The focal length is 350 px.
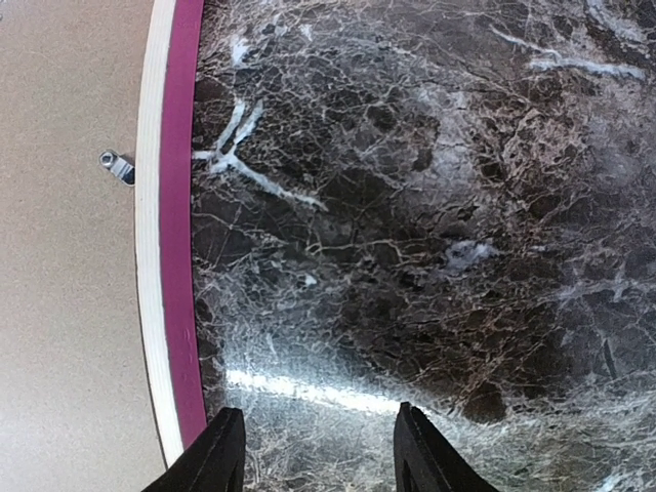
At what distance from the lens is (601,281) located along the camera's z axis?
9.0 cm

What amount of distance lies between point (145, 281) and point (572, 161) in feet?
0.527

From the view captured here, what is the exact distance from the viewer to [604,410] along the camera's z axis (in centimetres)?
9.0

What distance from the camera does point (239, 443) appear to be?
93 millimetres

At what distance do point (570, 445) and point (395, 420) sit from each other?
7.2 centimetres

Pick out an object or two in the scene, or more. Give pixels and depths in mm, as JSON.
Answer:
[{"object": "small metal clip", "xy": [116, 165], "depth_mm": 128}, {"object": "brown board", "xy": [62, 308], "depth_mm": 129}]

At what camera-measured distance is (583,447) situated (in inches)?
3.64

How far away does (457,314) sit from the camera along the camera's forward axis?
109 mm

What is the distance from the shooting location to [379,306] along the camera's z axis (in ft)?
0.387

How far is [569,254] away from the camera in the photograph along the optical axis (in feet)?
0.309

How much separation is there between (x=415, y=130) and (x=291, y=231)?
5.6 cm

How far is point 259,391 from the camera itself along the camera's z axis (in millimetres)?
138

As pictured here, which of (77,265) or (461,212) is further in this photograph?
(77,265)

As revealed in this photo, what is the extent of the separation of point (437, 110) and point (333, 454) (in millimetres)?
137

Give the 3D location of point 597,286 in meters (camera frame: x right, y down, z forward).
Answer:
(0.092, 0.013, 0.091)

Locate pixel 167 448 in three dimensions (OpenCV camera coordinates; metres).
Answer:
(-0.070, 0.094, 0.134)

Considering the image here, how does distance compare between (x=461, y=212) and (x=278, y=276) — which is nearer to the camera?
(x=461, y=212)

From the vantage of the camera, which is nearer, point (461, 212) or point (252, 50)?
point (461, 212)
